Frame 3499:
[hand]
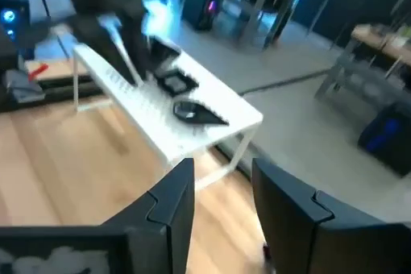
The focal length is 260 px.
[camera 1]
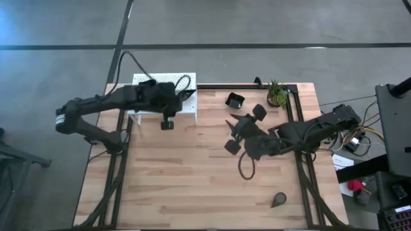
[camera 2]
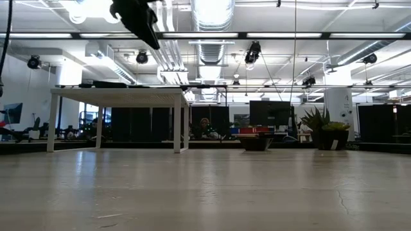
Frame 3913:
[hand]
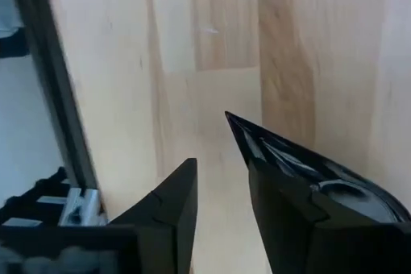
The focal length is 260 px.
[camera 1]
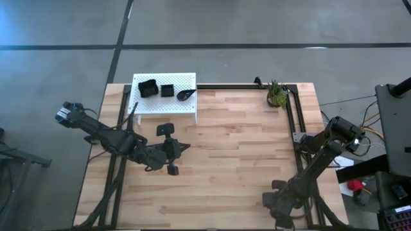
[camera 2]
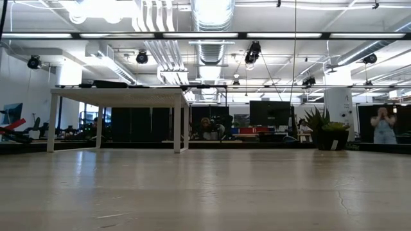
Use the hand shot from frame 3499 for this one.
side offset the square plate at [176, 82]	Left: 6 cm.
